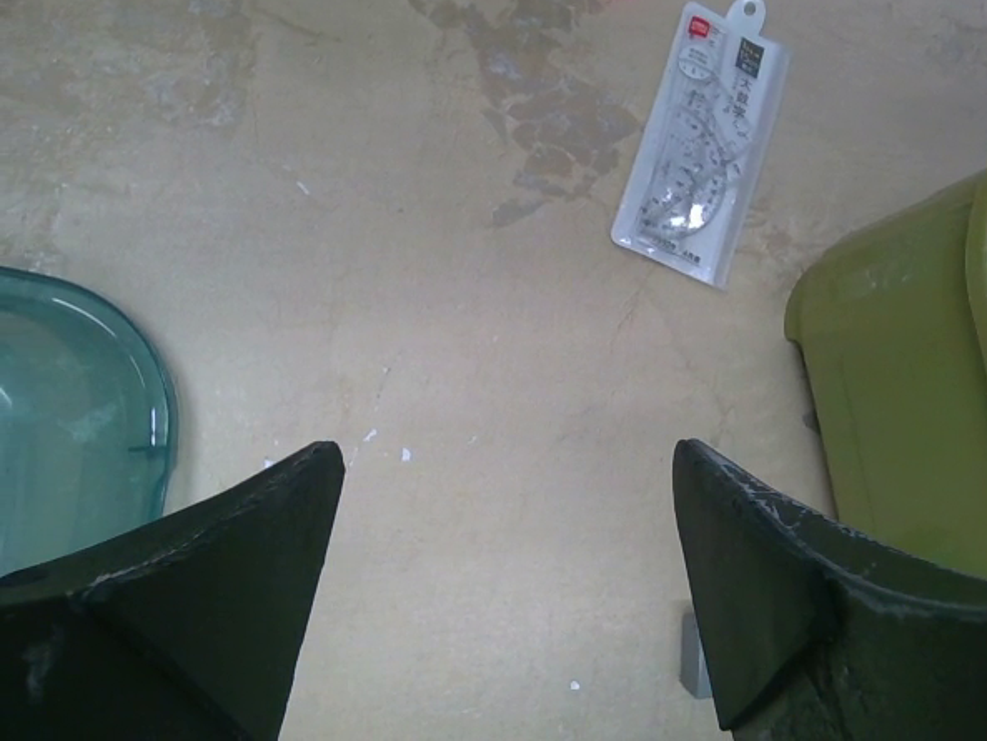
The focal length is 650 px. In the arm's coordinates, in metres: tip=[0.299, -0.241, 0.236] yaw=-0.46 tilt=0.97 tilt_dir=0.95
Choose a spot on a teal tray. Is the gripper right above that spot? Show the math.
Teal tray: pixel (67, 408)
Where the gripper would land: (426, 438)
Gap right in the image ~ -0.177 m
Gap up in the image ~ 0.014 m
Image right, in the arm's axes = (cos(yaw), sin(yaw)) = (cos(-0.46), sin(-0.46)) = (0.896, -0.444)
Image up, in the arm's axes = (-sin(yaw), cos(yaw)) = (0.444, 0.896)
Move = gap right * image right + gap up * image up = -0.177 * (0.896, -0.444) + 0.014 * (0.444, 0.896) = (-0.152, 0.091) m
New position = tip + move = (0.299, -0.241) + (-0.152, 0.091) = (0.147, -0.150) m
Length of the move = sqrt((-0.152)**2 + 0.091**2) = 0.177 m
Lined up (within 0.02 m)? 0.177 >= 0.02, so no
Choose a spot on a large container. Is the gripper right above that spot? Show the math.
Large container: pixel (891, 375)
Where the gripper would land: (426, 438)
Gap right in the image ~ 0.221 m
Gap up in the image ~ 0.032 m
Image right, in the arm's axes = (cos(yaw), sin(yaw)) = (cos(-0.46), sin(-0.46)) = (0.896, -0.444)
Image up, in the arm's axes = (-sin(yaw), cos(yaw)) = (0.444, 0.896)
Move = gap right * image right + gap up * image up = 0.221 * (0.896, -0.444) + 0.032 * (0.444, 0.896) = (0.212, -0.069) m
New position = tip + move = (0.299, -0.241) + (0.212, -0.069) = (0.511, -0.310) m
Length of the move = sqrt(0.212**2 + (-0.069)**2) = 0.223 m
Lined up (within 0.02 m)? 0.223 >= 0.02, so no
